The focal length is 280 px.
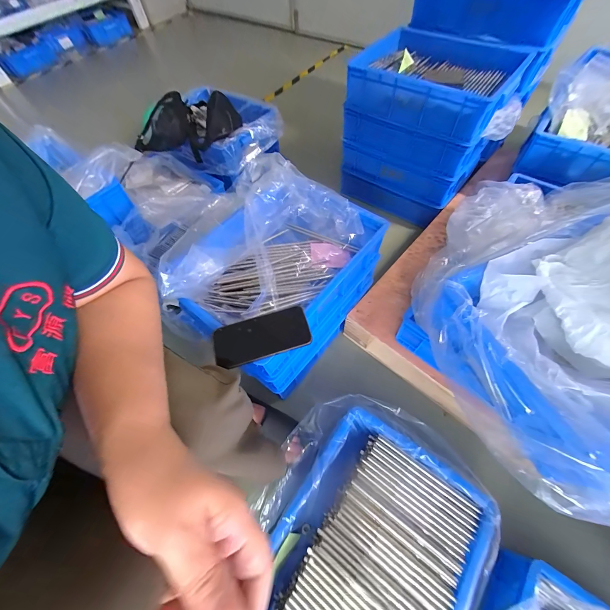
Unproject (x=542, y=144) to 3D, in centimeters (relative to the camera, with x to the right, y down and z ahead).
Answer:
(58.1, -39.4, 68.2)

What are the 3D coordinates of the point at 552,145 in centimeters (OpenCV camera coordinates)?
(59.7, -38.6, 67.0)

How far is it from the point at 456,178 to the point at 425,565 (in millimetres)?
893

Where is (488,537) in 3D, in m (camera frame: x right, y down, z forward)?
(0.321, 0.406, 0.487)

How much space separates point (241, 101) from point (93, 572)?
1.421 metres

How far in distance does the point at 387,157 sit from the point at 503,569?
1.003m

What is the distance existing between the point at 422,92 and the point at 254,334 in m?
0.710

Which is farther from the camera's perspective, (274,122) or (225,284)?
(274,122)

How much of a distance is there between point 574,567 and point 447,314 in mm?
595

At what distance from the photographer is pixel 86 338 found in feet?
0.791

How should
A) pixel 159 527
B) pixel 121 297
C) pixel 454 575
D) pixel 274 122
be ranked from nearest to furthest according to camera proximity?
pixel 159 527 → pixel 121 297 → pixel 454 575 → pixel 274 122

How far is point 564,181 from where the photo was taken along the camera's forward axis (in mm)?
714

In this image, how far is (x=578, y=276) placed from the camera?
40.5 centimetres

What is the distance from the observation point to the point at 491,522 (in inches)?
19.43

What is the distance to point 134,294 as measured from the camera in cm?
29.5

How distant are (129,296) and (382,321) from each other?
554 mm

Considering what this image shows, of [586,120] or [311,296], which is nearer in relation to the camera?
[311,296]

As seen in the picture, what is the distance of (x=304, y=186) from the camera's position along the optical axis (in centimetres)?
62.5

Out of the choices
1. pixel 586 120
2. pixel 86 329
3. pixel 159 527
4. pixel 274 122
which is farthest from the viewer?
pixel 274 122

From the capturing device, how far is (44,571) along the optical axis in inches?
9.81

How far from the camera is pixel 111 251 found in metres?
0.276

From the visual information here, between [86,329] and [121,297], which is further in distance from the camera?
[121,297]

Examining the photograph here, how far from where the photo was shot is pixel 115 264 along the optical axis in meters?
0.282
